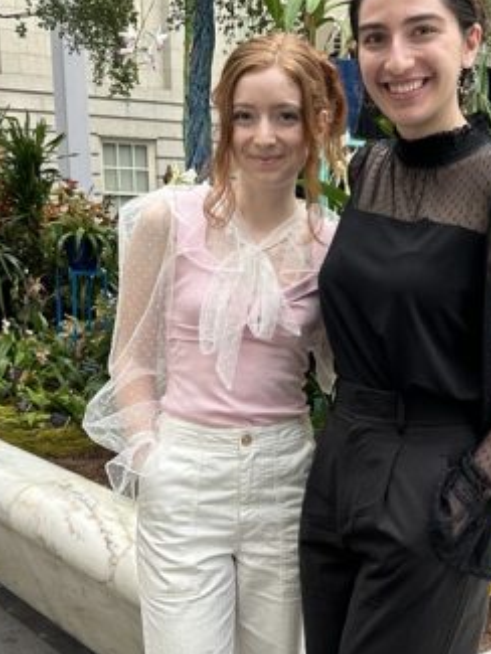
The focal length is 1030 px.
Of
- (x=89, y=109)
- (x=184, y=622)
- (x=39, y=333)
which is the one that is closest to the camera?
(x=184, y=622)

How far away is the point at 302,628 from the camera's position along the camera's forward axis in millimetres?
1966

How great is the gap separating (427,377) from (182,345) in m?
0.53

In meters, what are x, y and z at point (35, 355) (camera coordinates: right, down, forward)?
(-1.13, 0.16, 5.68)

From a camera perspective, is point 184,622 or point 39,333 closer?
point 184,622

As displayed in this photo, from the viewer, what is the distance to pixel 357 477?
64.9 inches

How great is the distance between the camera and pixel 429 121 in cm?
163

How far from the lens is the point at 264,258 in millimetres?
1888

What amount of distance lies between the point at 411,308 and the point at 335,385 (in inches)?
15.5

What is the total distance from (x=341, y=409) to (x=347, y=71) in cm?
247

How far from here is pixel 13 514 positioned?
354 centimetres

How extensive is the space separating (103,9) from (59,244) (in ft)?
25.3

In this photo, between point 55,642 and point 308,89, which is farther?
point 55,642

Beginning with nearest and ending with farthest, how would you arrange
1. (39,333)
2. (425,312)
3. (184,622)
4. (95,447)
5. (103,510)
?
(425,312)
(184,622)
(103,510)
(95,447)
(39,333)

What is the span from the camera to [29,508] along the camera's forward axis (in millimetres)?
3465

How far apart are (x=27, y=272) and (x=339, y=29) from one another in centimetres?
335

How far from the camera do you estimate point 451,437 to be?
1.61 metres

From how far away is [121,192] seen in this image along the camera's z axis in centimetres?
2127

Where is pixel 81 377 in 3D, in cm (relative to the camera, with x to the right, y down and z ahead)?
(-84, 27, 542)

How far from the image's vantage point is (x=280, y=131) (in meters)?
1.84

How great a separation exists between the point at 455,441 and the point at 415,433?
0.07 meters

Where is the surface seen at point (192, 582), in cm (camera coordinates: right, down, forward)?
(-10, 47, 185)
